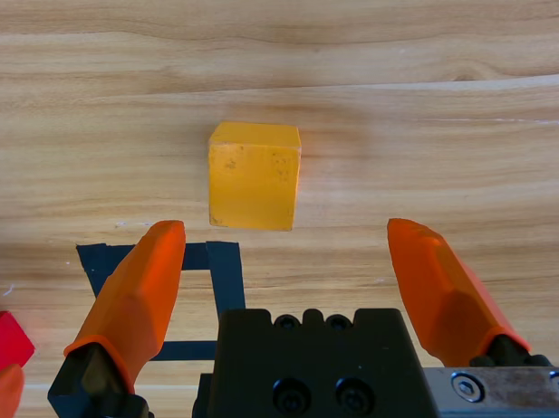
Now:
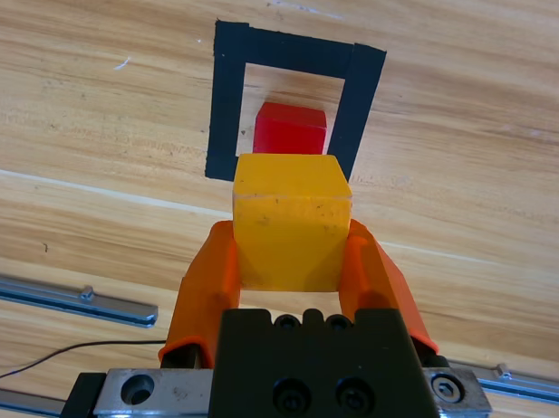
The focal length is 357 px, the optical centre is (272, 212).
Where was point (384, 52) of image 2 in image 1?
[236, 244]
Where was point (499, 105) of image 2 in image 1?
[365, 264]
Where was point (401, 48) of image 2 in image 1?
[251, 237]
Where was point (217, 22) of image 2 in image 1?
[77, 246]
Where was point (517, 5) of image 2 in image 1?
[343, 187]
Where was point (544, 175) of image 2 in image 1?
hidden
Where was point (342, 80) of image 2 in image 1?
[208, 271]
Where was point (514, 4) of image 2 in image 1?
[340, 187]
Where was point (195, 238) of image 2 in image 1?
hidden
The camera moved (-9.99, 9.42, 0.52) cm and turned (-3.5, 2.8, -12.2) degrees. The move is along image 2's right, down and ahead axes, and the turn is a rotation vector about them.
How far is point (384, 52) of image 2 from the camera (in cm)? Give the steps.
Same point in image 1: (236, 244)
Lens distortion: small
Without the rotation = (236, 244) rotated by (3.5, -2.8, 12.2) degrees = (215, 212)
Parallax in x = 215 - 384 = -169 px
Pixels from centre = 215 - 272 = -57 px
Depth = (focal length * move right - pixels from centre * move ahead) / parallax = (357 * (-9.99) - (-57) * 0.52) / (-169) = (-3566.43 - (-29.64)) / (-169) = -3536.79 / (-169) = 20.9 cm
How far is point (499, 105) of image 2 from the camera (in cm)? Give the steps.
Same point in image 1: (365, 264)
Lens distortion: small
Without the rotation = (365, 264) rotated by (3.5, -2.8, 12.2) degrees = (336, 258)
Parallax in x = 336 - 499 = -163 px
Pixels from centre = 336 - 272 = 64 px
Depth = (focal length * move right - pixels from centre * move ahead) / parallax = (357 * (-9.99) - 64 * 0.52) / (-163) = (-3566.43 - 33.28) / (-163) = -3599.71 / (-163) = 22.1 cm
